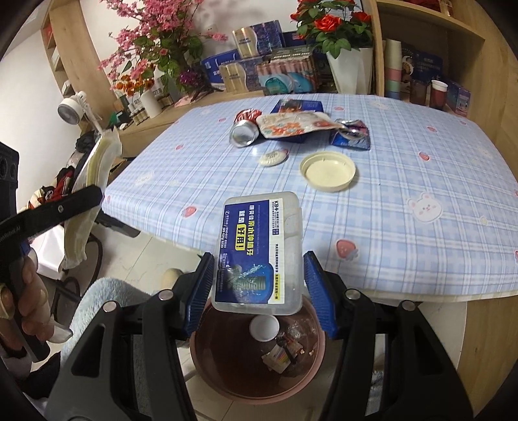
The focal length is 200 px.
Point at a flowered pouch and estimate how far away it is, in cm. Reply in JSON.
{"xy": [290, 124], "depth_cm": 35.7}
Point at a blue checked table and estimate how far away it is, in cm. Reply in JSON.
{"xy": [421, 162], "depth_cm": 27.6}
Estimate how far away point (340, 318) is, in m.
0.064
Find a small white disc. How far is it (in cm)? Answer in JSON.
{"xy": [274, 156], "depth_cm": 35.4}
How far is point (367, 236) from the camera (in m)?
0.223
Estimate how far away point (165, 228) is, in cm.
33.6
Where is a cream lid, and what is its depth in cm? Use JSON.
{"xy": [327, 170], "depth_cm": 31.5}
